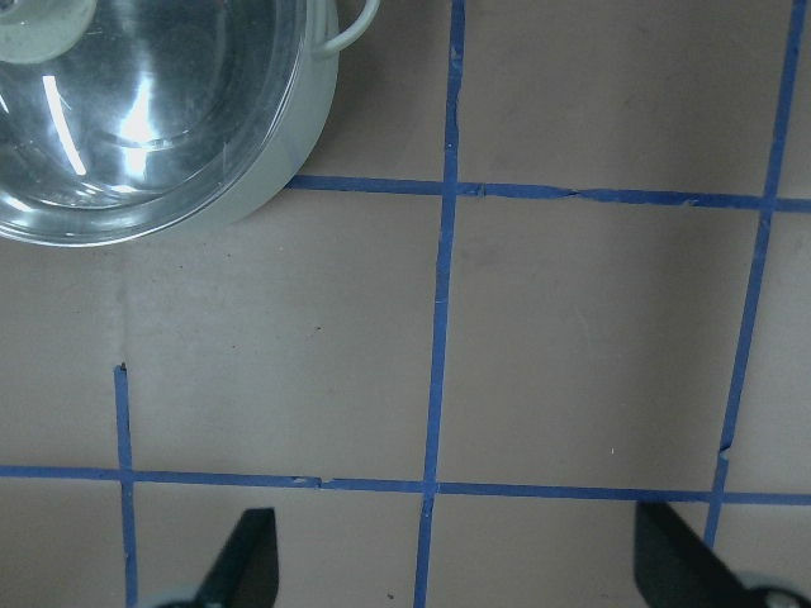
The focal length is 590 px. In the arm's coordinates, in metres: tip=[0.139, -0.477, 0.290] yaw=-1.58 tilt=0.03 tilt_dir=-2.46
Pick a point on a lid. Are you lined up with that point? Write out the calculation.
Lid: at (140, 104)
Spot straight below the gripper: (417, 328)
Offset right in the image ≈ -0.176 m
Offset up in the image ≈ 0.159 m
Image right, in the arm's axes = (cos(yaw), sin(yaw)) = (cos(-1.58), sin(-1.58)) = (-0.009, -1.000)
Image up, in the arm's axes = (-sin(yaw), cos(yaw)) = (1.000, -0.009)
Move = offset right * image right + offset up * image up = -0.176 * (-0.009, -1.000) + 0.159 * (1.000, -0.009) = (0.161, 0.175) m
Goal = tip + move = (0.139, -0.477) + (0.161, 0.175) = (0.300, -0.302) m
Length of the move = sqrt(0.161^2 + 0.175^2) = 0.238 m
Lined up (within 0.02 m)? 0.238 >= 0.02, so no
